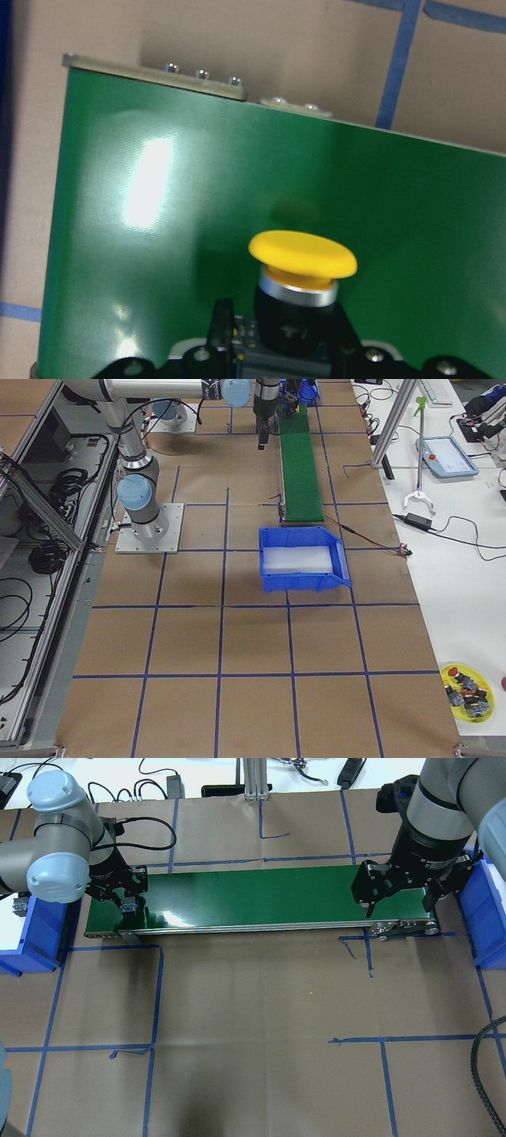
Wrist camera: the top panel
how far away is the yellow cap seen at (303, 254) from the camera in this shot 5.4 inches
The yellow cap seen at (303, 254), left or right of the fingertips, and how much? Right 0.2 inches
